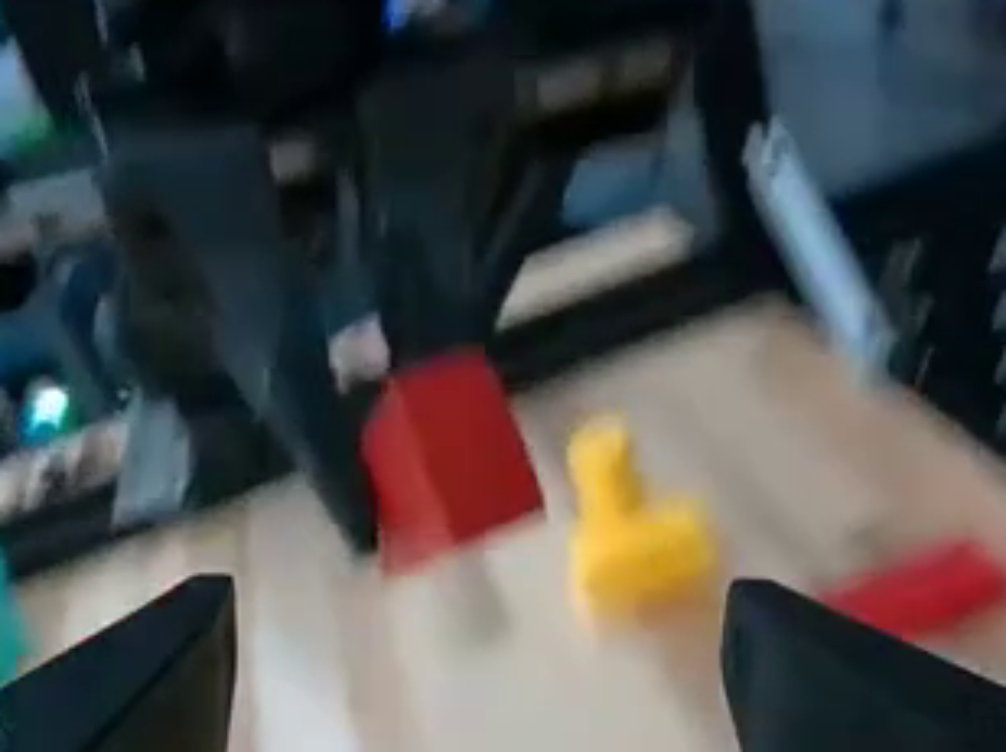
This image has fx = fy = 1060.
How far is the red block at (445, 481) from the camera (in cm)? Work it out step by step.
Physical size ≈ 2.5 cm
Edge pixels: (405, 373), (467, 541)
Size in pixels = √((467 - 405)² + (541 - 373)²) = 179 px
Distance from the camera = focal length × physical size / size in pixels = 1060 × 2.5 / 179 = 14.8 cm
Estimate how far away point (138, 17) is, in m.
0.201
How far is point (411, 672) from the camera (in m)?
0.500
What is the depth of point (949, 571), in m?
0.424
